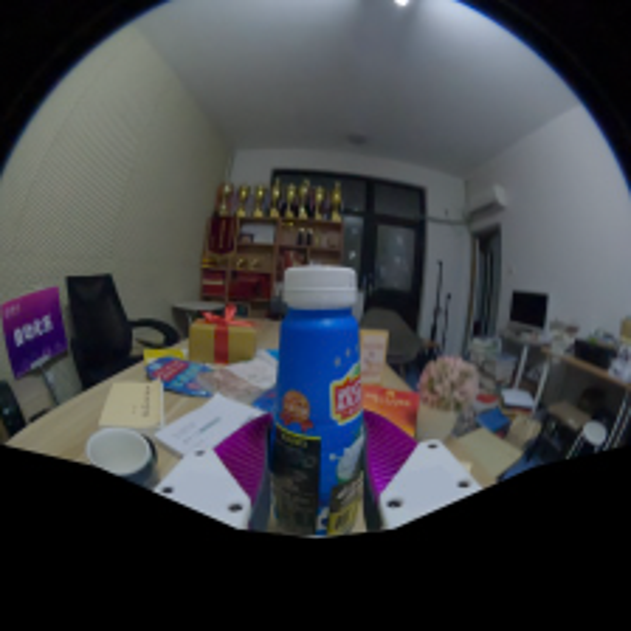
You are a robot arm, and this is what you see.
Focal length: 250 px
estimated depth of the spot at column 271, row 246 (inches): 123.2
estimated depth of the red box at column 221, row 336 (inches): 24.7
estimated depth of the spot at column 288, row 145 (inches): 115.1
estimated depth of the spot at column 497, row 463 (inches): 22.3
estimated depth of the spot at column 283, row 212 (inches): 120.4
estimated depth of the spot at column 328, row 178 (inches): 124.6
